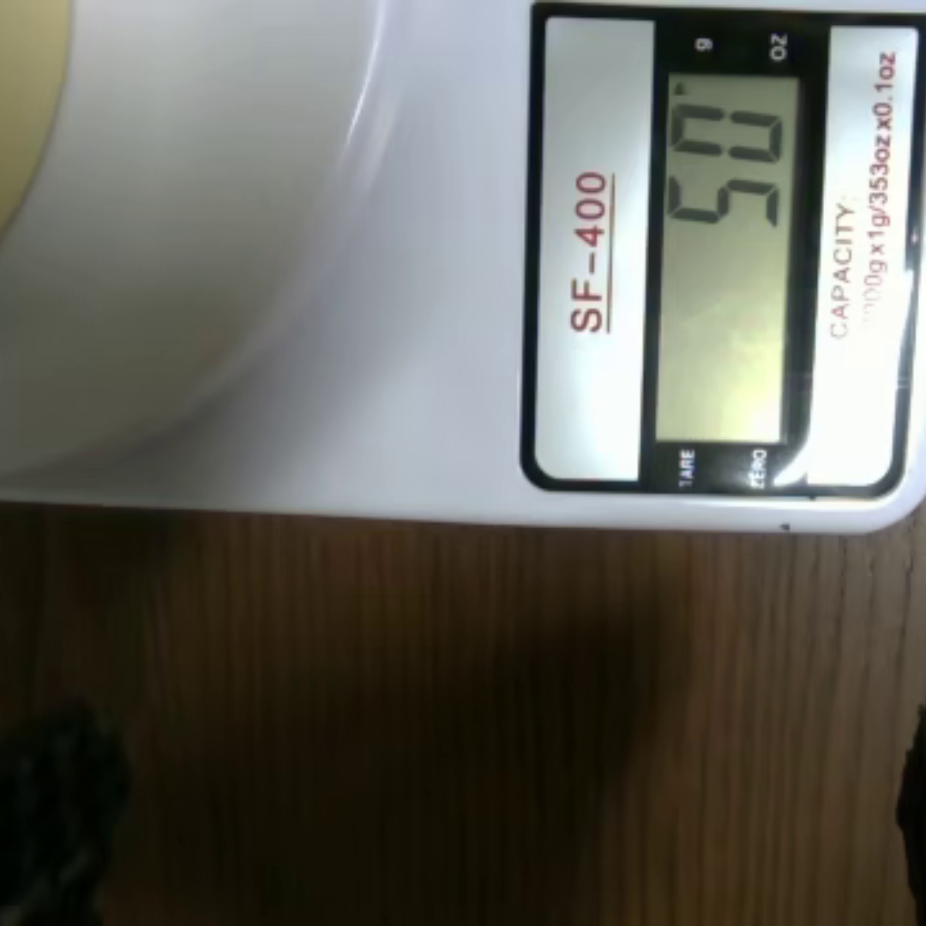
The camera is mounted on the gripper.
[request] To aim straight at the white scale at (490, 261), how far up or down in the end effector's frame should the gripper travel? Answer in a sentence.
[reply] In the gripper's frame, the white scale sits relative to its pointing line, up or down, at 46 mm up.
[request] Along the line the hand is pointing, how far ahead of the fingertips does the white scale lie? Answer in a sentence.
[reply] Along the gripper's pointing direction, the white scale lies ahead of the fingertips by 49 mm.
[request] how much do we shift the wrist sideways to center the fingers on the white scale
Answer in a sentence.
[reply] The left-right offset of the white scale with respect to the end effector is 3 mm left.
